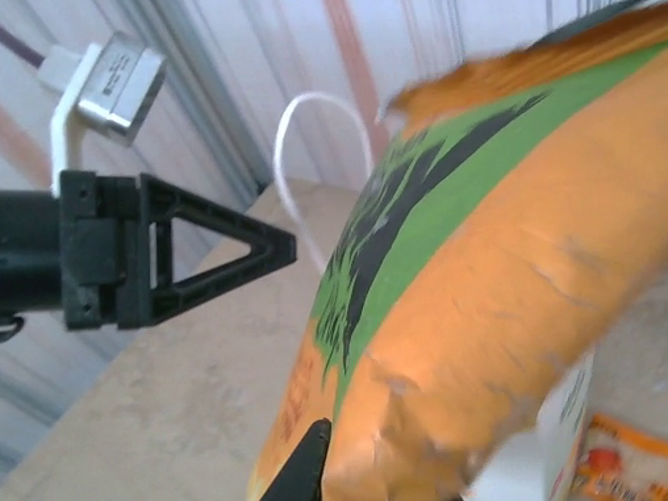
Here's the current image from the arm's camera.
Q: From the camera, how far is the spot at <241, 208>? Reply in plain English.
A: The depth is 93.0 centimeters.
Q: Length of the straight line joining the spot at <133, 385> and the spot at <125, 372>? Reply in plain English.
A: About 3.1 centimeters, straight-line.
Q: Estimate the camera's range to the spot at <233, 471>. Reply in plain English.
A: Close to 54.7 centimeters.
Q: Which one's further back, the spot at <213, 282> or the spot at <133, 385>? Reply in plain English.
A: Probably the spot at <133, 385>.
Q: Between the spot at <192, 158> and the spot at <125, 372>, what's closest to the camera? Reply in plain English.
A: The spot at <125, 372>, I think.
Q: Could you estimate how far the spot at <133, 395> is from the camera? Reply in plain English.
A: 67.1 centimeters or so.
